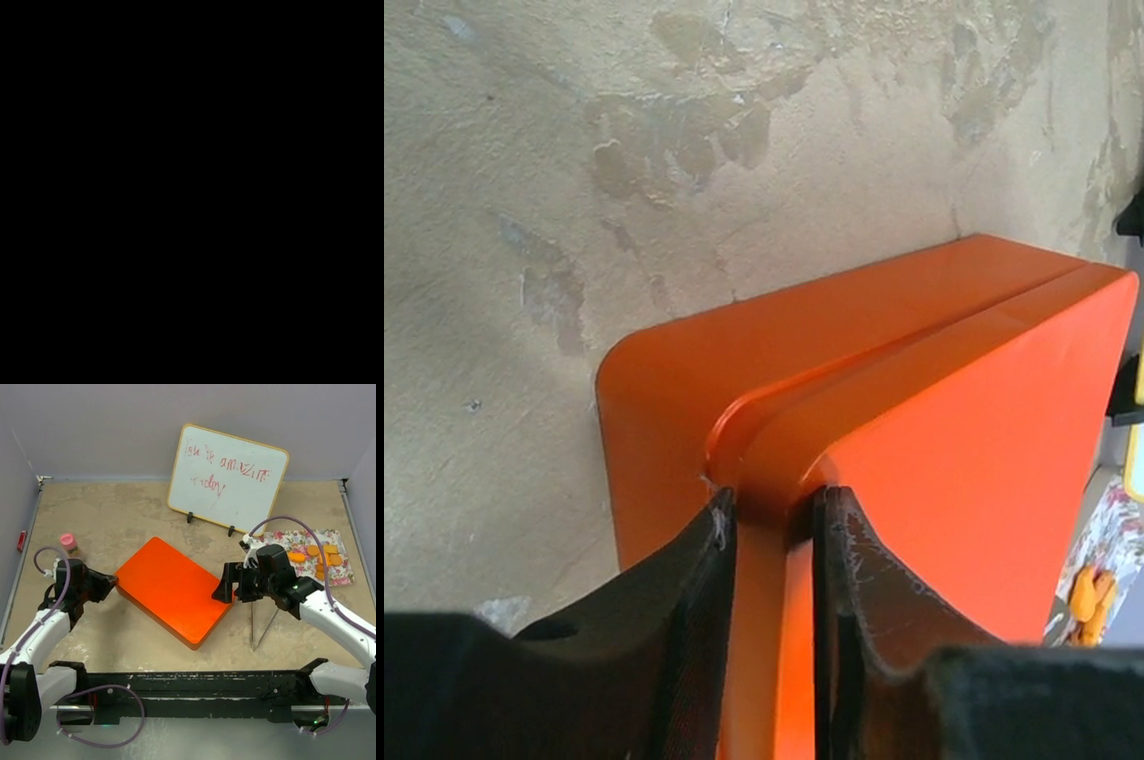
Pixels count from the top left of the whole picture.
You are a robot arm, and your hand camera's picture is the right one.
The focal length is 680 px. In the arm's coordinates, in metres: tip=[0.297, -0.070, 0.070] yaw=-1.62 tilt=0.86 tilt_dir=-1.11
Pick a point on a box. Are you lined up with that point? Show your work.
Box: pixel (937, 429)
Spot straight below the gripper: (621, 398)
Error right in the image ≈ 0.044 m
Error up in the image ≈ 0.003 m
Image right, in the arm's axes = (cos(yaw), sin(yaw)) = (cos(-1.62), sin(-1.62)) = (-0.049, -0.999)
Image up, in the arm's axes = (-sin(yaw), cos(yaw)) = (0.999, -0.049)
Move = error right · image right + error up · image up = 0.044 · (-0.049, -0.999) + 0.003 · (0.999, -0.049) = (0.001, -0.044) m
New position = tip + move = (0.297, -0.070) + (0.001, -0.044) = (0.298, -0.114) m
Length of the move = √(0.001² + (-0.044)²) = 0.044 m
Lined up (within 0.02 m)? 0.044 ≥ 0.02, so no
